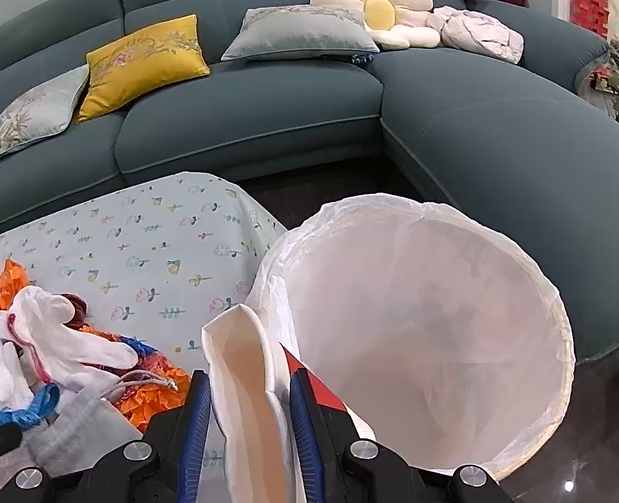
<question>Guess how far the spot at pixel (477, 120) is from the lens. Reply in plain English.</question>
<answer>Looks like 63.0 cm.</answer>
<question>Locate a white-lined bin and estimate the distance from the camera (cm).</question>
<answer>(537, 356), 24.8 cm</answer>
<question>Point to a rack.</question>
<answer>I can't find the rack in this picture.</answer>
